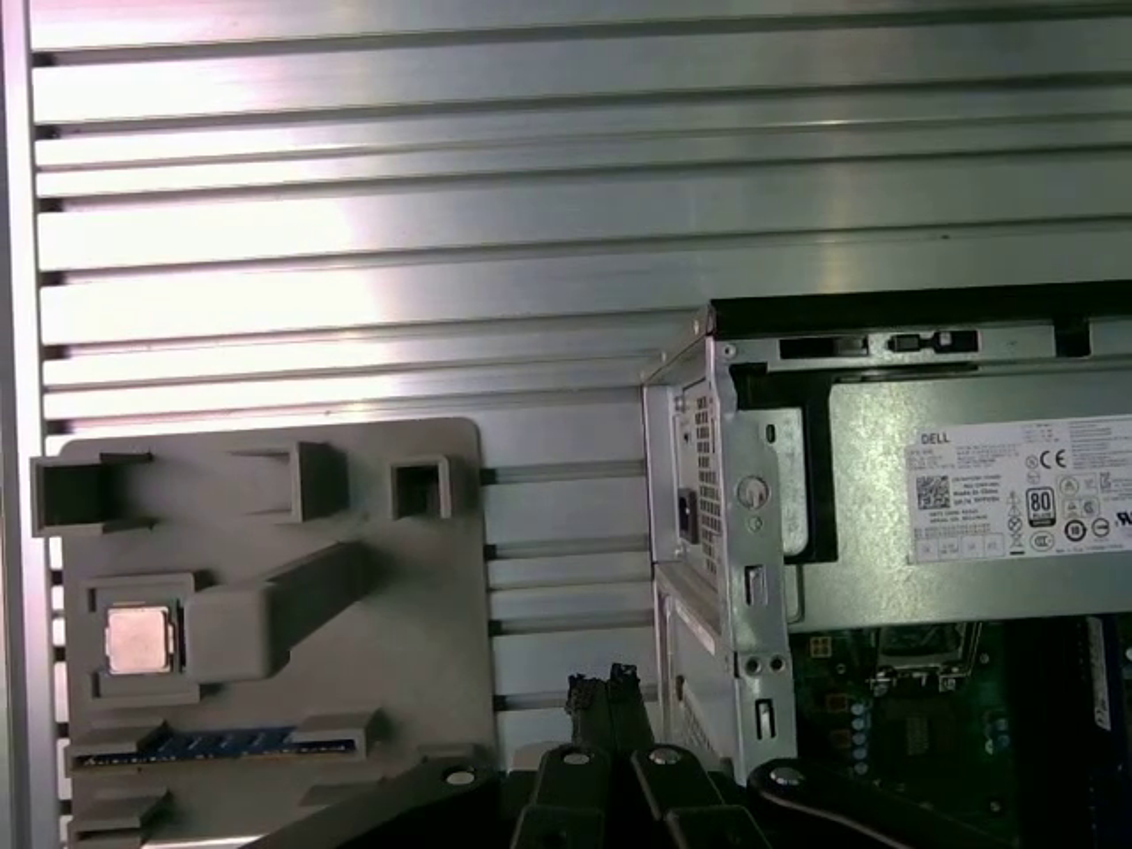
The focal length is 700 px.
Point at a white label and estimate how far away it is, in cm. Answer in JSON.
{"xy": [1016, 487], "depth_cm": 21.6}
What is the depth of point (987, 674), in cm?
35.4
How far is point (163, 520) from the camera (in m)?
0.36
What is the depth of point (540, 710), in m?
0.37
